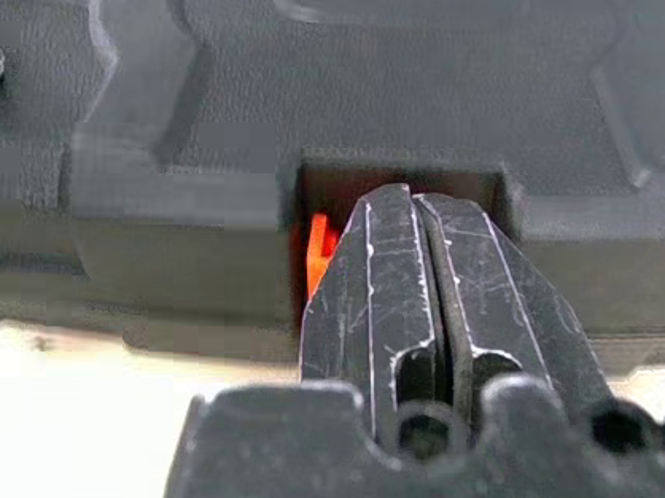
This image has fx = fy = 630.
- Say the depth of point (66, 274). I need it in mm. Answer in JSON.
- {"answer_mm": 119}
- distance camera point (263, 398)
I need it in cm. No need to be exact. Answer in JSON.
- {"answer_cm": 6}
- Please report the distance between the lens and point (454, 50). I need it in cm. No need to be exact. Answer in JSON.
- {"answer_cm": 13}
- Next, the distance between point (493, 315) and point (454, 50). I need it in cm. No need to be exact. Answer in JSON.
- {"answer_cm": 8}
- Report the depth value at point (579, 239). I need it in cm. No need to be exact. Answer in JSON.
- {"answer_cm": 10}
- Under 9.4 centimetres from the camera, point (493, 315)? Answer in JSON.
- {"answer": true}
